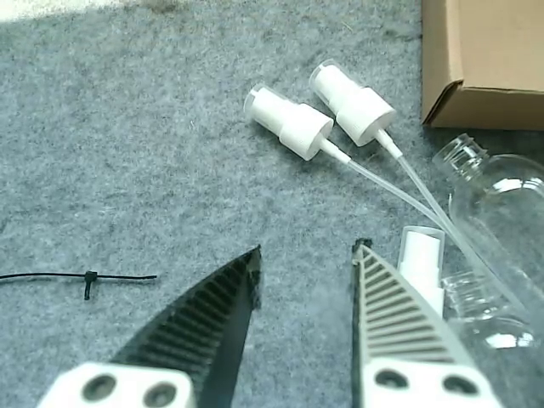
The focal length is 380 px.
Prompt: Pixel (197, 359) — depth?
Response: 3.4 inches.

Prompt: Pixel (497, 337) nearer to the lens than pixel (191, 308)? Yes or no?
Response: No.

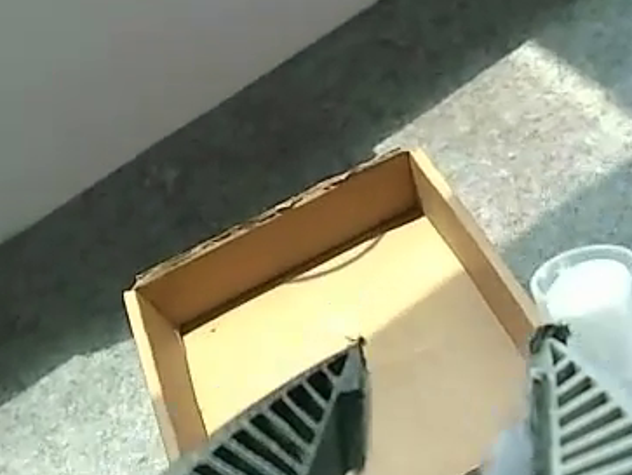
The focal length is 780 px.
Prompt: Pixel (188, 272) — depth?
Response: 15.1 inches.

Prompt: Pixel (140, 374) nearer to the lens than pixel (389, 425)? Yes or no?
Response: No.

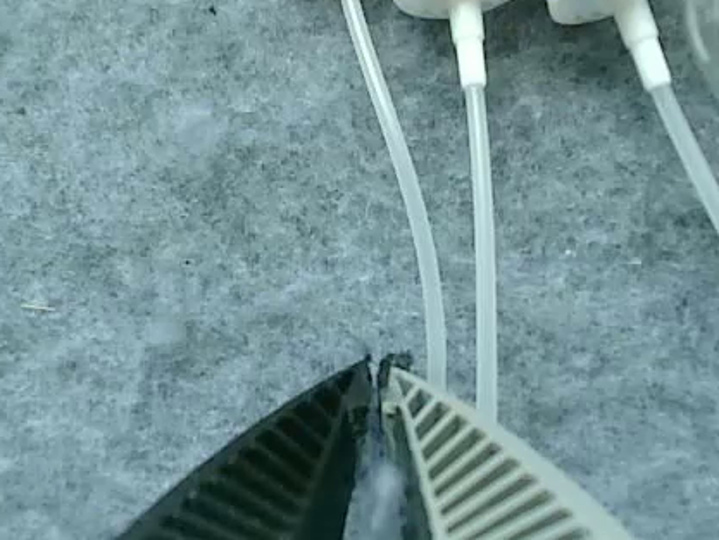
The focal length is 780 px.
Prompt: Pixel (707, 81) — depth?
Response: 5.0 inches.

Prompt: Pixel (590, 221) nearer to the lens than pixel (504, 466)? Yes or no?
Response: No.

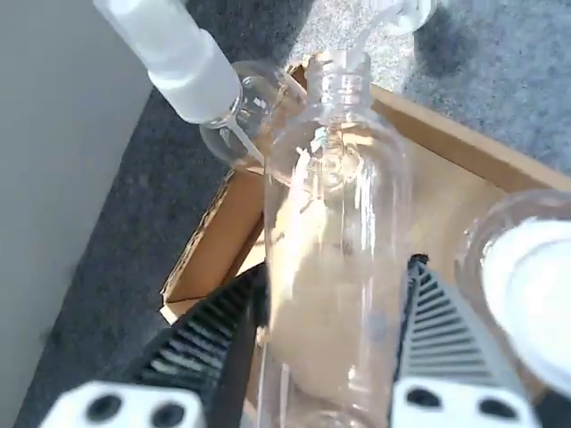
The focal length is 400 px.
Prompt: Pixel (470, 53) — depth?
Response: 7.6 inches.

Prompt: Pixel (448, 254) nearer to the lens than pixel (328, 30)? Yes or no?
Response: Yes.

